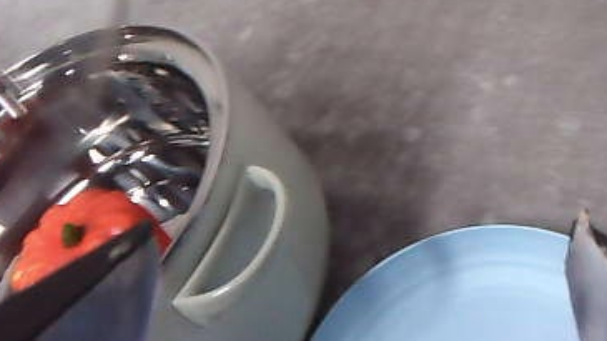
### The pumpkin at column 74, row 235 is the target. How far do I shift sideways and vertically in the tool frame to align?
Left by 0.149 metres and down by 0.134 metres.

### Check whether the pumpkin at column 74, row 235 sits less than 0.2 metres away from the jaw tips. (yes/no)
No.

